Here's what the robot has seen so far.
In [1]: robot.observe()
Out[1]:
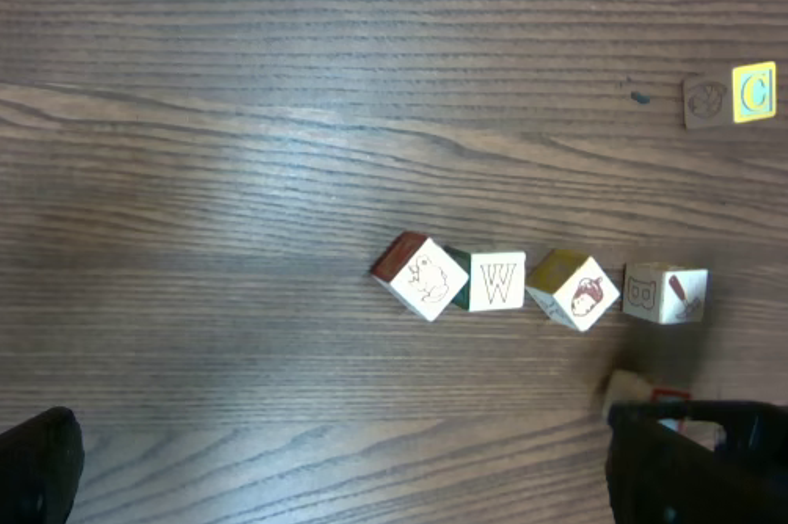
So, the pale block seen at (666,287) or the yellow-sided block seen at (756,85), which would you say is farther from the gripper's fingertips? yellow-sided block
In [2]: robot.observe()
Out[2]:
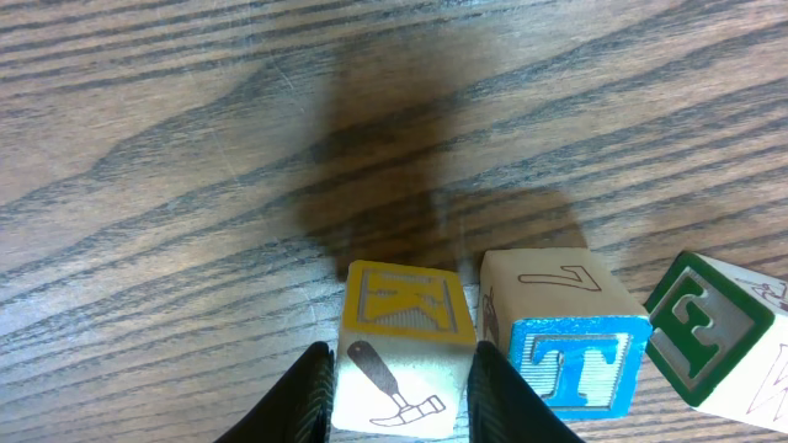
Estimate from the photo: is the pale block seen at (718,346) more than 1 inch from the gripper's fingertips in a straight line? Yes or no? Yes
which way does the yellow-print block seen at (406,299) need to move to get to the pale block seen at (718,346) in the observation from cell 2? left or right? right
